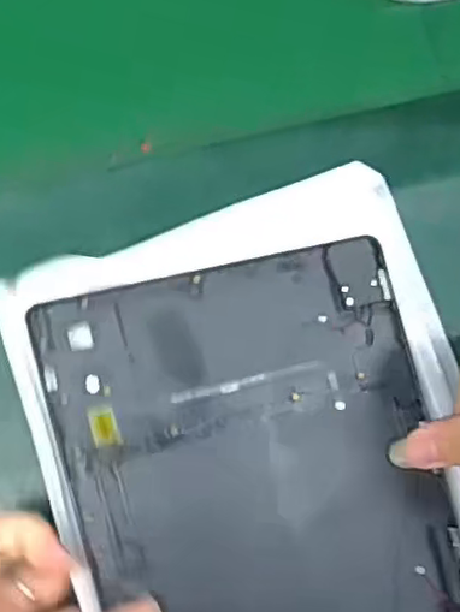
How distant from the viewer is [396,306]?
35.3 cm

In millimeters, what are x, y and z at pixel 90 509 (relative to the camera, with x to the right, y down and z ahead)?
(-55, 80, 314)

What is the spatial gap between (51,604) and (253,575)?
0.260ft

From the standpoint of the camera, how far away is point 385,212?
362mm

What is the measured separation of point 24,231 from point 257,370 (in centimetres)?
12.3

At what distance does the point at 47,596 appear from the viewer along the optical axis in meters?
0.30

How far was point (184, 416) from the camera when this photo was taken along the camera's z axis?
0.33m

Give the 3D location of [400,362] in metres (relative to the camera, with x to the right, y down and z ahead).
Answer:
(0.076, 0.025, 0.351)

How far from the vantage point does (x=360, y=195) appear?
361 millimetres

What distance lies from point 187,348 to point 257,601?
10.8cm

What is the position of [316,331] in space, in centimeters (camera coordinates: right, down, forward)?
(3.8, 1.1, 34.8)

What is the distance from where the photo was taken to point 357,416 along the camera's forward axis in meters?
0.34

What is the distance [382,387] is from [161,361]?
98 millimetres

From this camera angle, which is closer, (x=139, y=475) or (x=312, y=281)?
(x=139, y=475)

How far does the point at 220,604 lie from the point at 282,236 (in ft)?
0.52

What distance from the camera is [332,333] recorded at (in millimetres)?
349

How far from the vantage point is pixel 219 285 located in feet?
1.13

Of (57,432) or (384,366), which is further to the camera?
(384,366)

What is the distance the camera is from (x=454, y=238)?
373mm

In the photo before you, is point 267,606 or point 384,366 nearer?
point 267,606

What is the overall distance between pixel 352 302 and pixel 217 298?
0.06m
